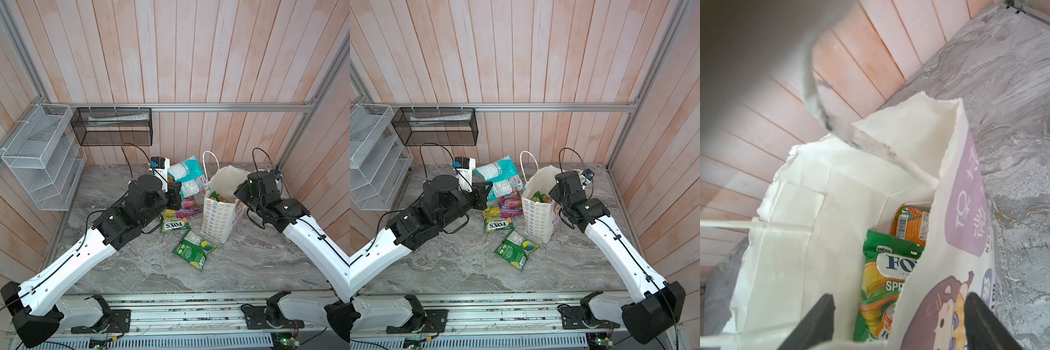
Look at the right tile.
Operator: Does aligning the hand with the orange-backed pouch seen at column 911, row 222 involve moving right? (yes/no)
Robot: Yes
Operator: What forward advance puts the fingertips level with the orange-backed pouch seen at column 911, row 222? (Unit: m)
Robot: 0.192
